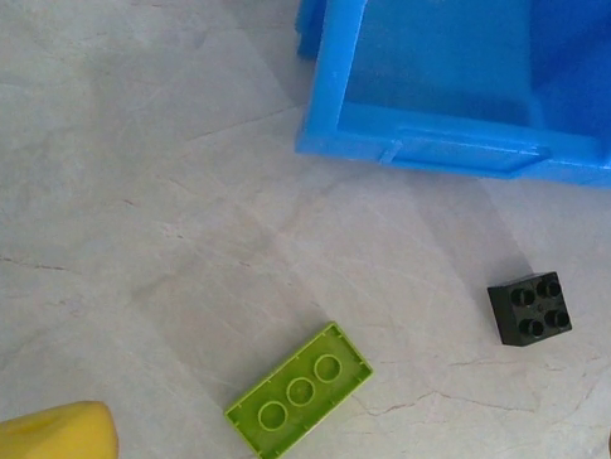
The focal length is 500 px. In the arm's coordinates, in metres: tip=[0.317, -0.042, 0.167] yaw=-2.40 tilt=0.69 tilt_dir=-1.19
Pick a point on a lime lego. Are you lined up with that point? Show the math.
Lime lego: at (300, 391)
Where the gripper would land if lowered vertically: (275, 374)
Gap right in the image ~ 0.012 m
Gap up in the image ~ -0.008 m
Image right, in the arm's axes = (cos(yaw), sin(yaw)) = (cos(-2.40), sin(-2.40)) = (-0.737, -0.675)
Image up, in the arm's axes = (-sin(yaw), cos(yaw)) = (0.675, -0.737)
Move = gap right * image right + gap up * image up = 0.012 * (-0.737, -0.675) + (-0.008) * (0.675, -0.737) = (-0.014, -0.002) m
Target = tip + move = (0.317, -0.042) + (-0.014, -0.002) = (0.303, -0.044) m
Length of the move = sqrt((-0.014)**2 + (-0.002)**2) = 0.014 m
Lined up (within 0.02 m)? 0.014 < 0.02, so yes
